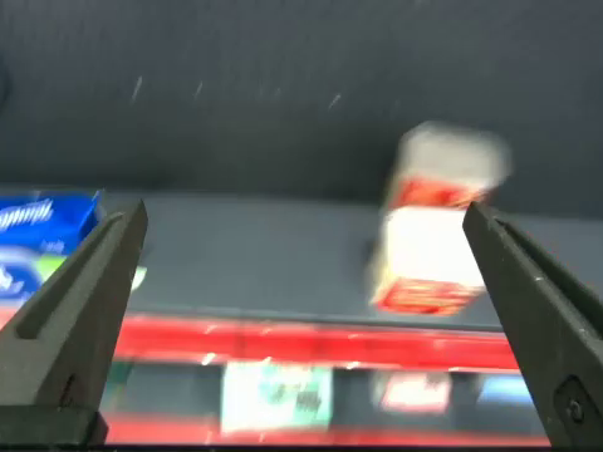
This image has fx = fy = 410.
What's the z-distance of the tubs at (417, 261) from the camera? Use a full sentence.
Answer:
The range from the camera to the tubs at (417, 261) is 32.0 cm.
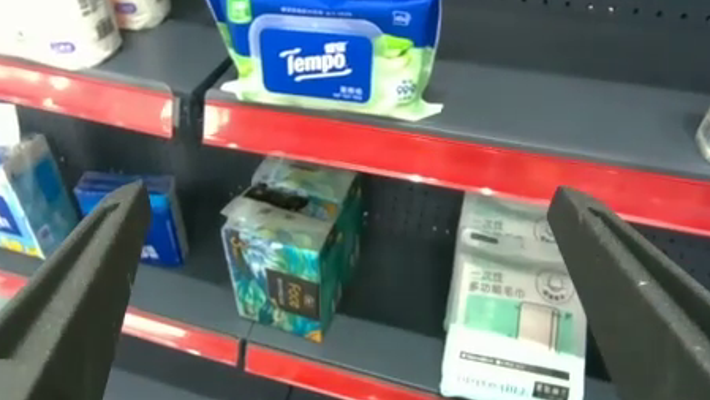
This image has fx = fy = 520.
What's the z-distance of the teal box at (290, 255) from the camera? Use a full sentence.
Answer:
The range from the camera to the teal box at (290, 255) is 62.4 cm.
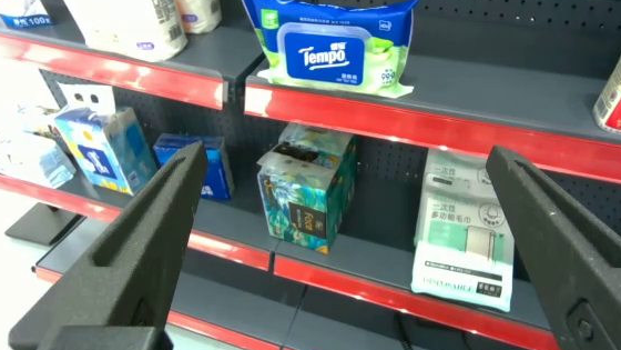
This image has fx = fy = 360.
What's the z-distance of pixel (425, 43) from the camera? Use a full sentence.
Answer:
The range from the camera to pixel (425, 43) is 54.9 cm.
